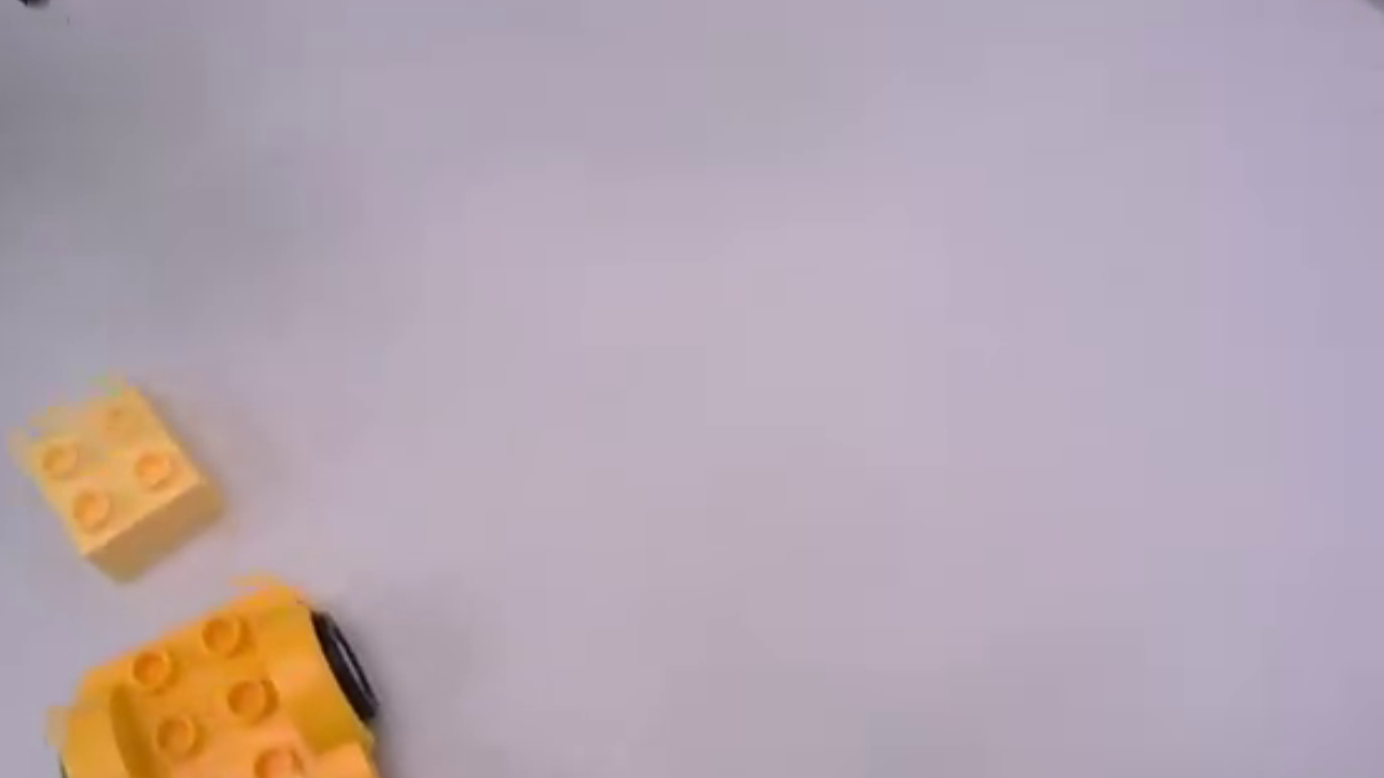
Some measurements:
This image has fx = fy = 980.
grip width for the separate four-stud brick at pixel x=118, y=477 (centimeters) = 3.3
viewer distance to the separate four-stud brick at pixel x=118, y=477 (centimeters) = 23.0
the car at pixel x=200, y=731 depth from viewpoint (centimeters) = 20.3
